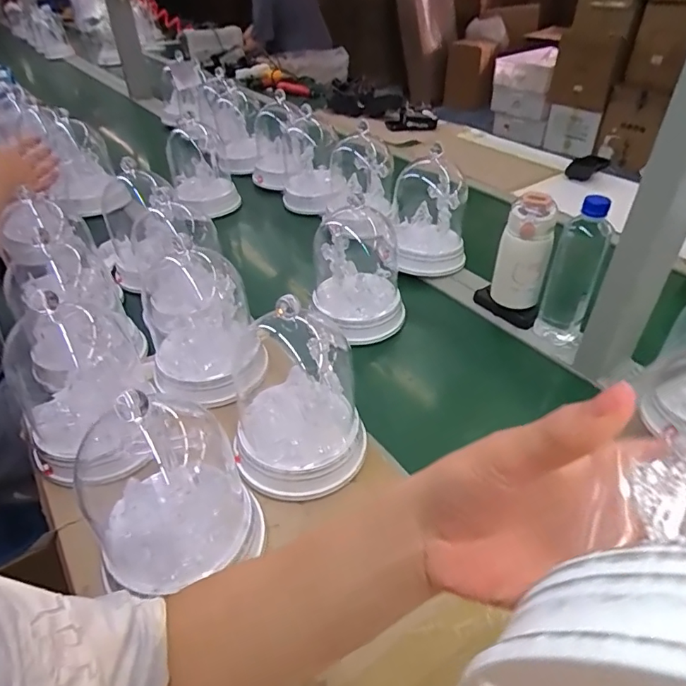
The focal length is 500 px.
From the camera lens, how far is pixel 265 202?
1.200 meters

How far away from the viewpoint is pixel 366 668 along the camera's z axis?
0.404 m

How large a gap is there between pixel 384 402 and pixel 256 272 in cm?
45.1

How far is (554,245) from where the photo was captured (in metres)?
0.689

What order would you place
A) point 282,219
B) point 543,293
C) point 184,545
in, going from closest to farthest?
1. point 184,545
2. point 543,293
3. point 282,219

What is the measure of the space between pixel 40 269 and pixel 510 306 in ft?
2.428

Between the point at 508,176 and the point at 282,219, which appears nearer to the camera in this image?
the point at 282,219

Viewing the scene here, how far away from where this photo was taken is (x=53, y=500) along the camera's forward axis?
55.0 centimetres

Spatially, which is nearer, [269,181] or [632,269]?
[632,269]

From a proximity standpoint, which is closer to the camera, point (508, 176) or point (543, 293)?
point (543, 293)

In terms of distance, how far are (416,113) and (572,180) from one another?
542 millimetres

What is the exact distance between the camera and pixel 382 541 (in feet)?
0.841

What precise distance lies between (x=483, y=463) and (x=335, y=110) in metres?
1.815

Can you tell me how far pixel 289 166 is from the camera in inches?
47.85

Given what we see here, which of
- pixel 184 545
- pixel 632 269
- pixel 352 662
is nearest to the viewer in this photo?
pixel 352 662

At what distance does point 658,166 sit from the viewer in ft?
1.674

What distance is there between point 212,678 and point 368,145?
928mm

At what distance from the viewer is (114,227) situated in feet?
3.649

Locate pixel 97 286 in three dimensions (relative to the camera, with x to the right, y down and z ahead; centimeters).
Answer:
(-33.5, -7.7, 68.0)

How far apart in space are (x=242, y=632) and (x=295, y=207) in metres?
0.945

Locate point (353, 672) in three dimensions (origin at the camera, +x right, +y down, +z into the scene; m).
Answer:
(0.008, 0.266, 0.404)

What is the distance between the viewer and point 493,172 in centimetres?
165.9

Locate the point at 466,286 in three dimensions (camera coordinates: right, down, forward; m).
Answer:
(0.228, -0.104, 0.926)
